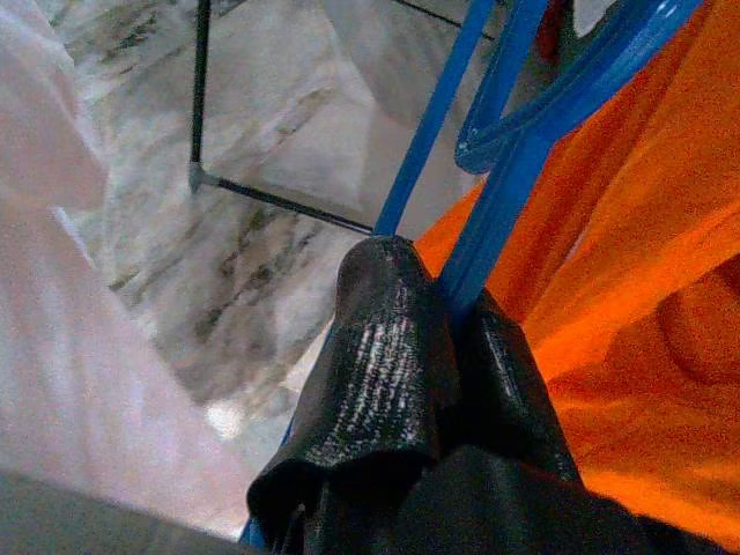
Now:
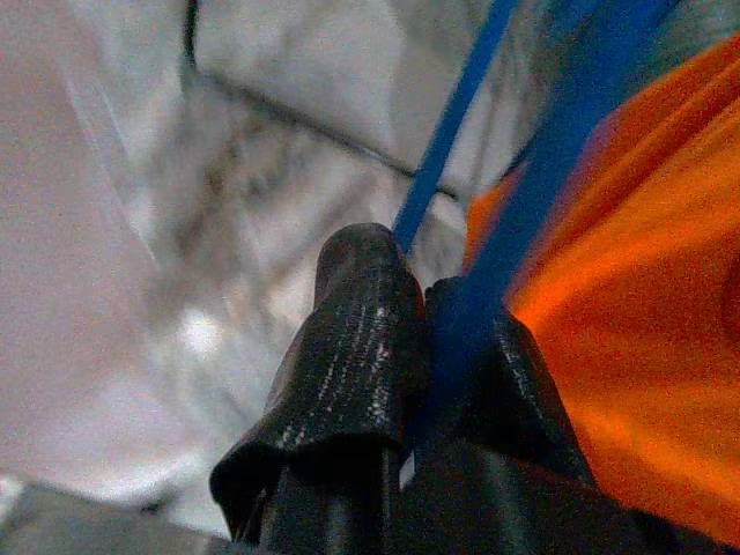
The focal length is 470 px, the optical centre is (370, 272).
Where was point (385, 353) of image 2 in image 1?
moved
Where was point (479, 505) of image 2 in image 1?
on the gripper
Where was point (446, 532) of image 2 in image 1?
on the gripper
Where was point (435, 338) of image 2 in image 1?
on the gripper
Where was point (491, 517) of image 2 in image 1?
on the gripper
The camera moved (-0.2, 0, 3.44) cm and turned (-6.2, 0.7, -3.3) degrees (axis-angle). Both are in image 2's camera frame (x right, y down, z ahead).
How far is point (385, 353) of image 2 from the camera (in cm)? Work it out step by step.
Match in image 1: it moved, so can't triangulate
Depth by eye ≈ 5.8 cm
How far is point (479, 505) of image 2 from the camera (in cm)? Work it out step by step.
Match in image 1: it moves with the camera, so can't triangulate
Depth by eye ≈ 5.2 cm
